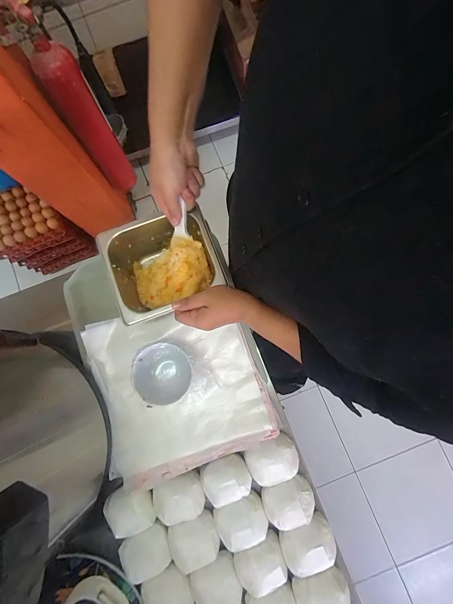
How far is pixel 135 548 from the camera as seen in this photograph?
44.5 centimetres

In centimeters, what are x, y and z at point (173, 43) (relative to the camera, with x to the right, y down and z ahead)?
(-5.6, -27.2, 29.9)

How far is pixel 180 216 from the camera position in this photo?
0.429 m

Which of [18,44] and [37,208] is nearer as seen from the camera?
[18,44]

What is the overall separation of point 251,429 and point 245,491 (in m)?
0.092

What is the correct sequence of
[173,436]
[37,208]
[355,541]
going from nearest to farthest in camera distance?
[173,436] → [355,541] → [37,208]

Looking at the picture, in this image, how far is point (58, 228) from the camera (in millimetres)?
1145

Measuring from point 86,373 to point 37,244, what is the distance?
35.16 inches

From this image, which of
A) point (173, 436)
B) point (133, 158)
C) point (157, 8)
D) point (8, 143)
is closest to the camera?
point (157, 8)

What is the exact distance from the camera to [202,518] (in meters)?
0.458

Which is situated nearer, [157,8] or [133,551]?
[157,8]

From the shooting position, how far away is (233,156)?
1.519 metres

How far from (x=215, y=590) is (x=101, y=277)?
0.557m

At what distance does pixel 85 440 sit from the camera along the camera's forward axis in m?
0.455

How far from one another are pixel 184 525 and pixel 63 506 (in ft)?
0.618

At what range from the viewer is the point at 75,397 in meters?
0.483

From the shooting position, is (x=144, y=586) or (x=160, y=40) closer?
(x=160, y=40)

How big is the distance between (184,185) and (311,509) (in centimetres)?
53.1

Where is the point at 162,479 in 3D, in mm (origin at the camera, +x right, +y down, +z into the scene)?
(-107, 295, 470)

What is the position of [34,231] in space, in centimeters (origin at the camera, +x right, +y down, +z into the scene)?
(-75.7, -27.8, 111.9)

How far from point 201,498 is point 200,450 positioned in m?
0.071

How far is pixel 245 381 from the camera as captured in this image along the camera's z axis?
499 millimetres

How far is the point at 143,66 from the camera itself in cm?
142.3
